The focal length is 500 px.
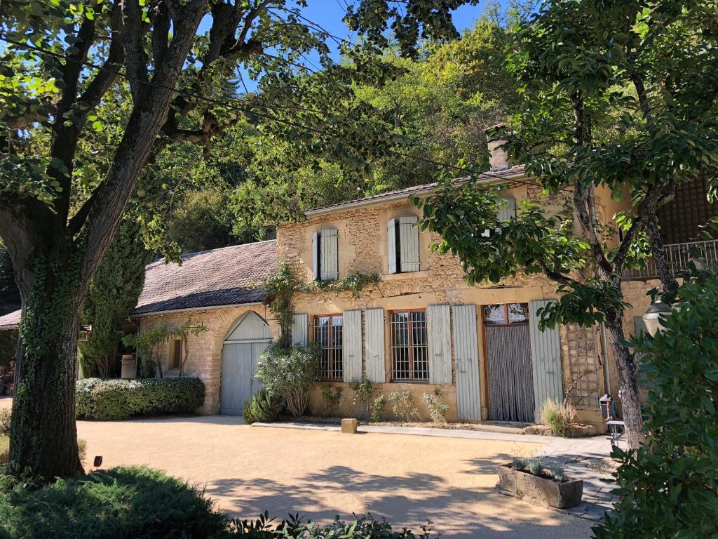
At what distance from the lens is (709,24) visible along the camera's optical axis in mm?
4805

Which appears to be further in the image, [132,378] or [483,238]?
[132,378]

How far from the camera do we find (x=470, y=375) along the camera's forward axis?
10109 mm

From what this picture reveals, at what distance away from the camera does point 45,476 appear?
4734 millimetres

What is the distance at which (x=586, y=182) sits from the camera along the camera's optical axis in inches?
168

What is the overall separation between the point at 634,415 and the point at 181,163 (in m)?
7.87

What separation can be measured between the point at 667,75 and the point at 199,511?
5.84 metres

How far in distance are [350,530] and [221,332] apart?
36.6 ft

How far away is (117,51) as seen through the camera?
6277 mm

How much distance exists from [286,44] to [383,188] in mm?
10537

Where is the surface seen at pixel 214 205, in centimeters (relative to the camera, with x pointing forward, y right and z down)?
(2545, -740, -328)

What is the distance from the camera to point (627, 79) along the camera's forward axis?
5117mm

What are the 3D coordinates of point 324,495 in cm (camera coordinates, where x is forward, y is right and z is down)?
(572, -40, 259)

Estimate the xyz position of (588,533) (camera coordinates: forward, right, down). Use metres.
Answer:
(4.40, 2.03, 2.33)

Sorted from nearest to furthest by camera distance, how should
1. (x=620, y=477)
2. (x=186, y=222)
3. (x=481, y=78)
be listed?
(x=620, y=477) → (x=481, y=78) → (x=186, y=222)

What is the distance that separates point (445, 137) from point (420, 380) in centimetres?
1114

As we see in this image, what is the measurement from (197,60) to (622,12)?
587 cm

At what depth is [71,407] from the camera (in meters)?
5.07

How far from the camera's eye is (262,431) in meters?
10.6

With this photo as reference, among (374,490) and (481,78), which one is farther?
(481,78)

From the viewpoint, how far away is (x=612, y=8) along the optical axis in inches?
167

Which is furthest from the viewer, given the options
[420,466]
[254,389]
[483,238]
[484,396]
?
[254,389]

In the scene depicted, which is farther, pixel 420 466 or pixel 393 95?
pixel 393 95
